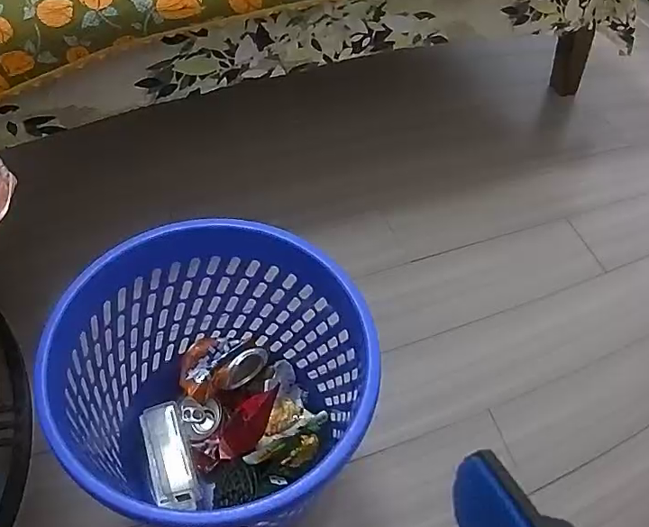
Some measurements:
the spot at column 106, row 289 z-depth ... 0.434 meters.
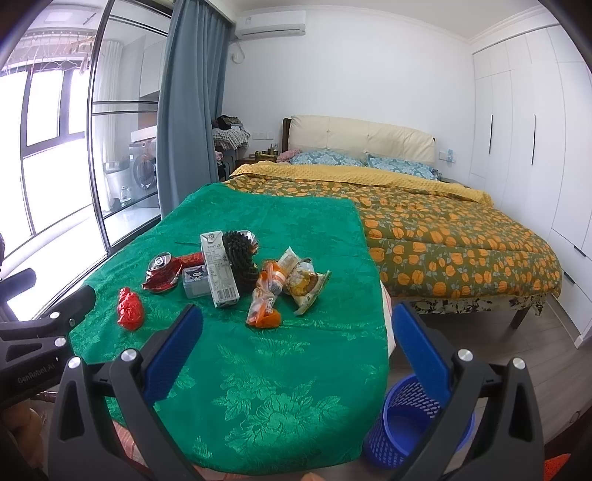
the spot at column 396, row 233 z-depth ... 0.686 meters.
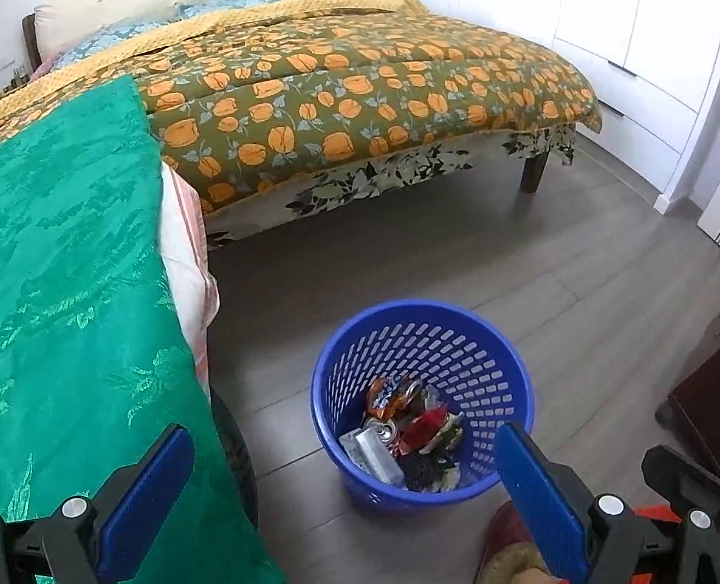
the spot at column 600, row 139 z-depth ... 1.388 meters.
